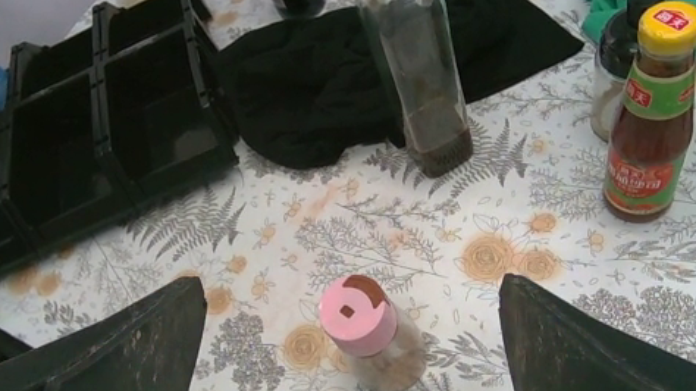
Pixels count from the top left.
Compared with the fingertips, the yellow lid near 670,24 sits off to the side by 0.18 meters to the right.
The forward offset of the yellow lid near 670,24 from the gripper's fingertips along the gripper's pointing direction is 0.21 meters.
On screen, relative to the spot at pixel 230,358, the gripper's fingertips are higher.
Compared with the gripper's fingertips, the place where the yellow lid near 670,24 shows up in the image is higher.
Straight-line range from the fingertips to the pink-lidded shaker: 0.24 meters.
